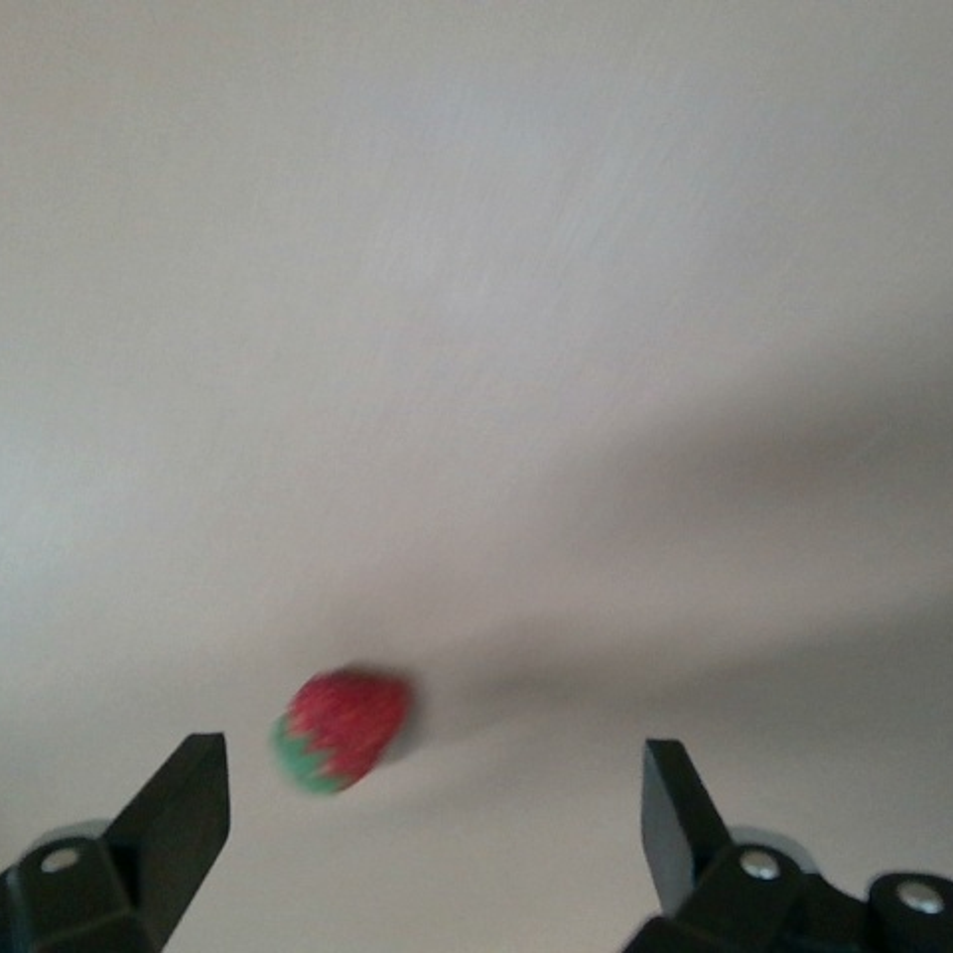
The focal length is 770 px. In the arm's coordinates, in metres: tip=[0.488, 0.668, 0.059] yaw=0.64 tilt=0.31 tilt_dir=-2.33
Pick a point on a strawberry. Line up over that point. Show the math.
Strawberry: at (348, 713)
Going straight down, the gripper lands at: (516, 652)
Offset right in the image: about -0.049 m
Offset up in the image: about -0.021 m
Image right, in the arm's axes = (cos(yaw), sin(yaw)) = (cos(0.64), sin(0.64)) = (0.802, 0.597)
Image up, in the arm's axes = (-sin(yaw), cos(yaw)) = (-0.597, 0.802)
Move = offset right * image right + offset up * image up = -0.049 * (0.802, 0.597) + (-0.021) * (-0.597, 0.802) = (-0.027, -0.046) m
Goal = tip + move = (0.488, 0.668) + (-0.027, -0.046) = (0.461, 0.622) m
Length of the move = sqrt((-0.027)^2 + (-0.046)^2) = 0.053 m
Lined up before the move (within 0.02 m)? 0.053 >= 0.02, so no
